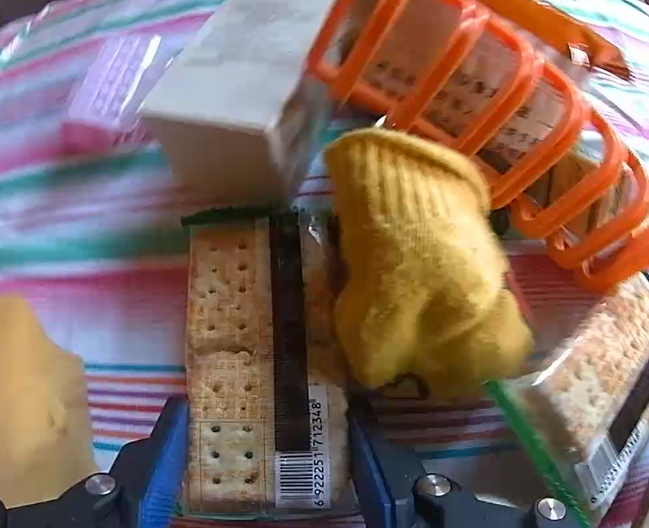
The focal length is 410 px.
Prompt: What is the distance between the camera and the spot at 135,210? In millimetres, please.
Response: 167

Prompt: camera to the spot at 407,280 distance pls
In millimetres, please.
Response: 95

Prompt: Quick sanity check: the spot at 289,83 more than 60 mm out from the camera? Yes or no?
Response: yes

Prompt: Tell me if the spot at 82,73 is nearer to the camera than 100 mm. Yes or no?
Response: no

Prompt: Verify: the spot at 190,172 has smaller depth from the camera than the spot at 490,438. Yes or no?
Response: no

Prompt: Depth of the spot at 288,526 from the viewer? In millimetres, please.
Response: 115

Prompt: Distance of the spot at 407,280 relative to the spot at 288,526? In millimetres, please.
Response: 90

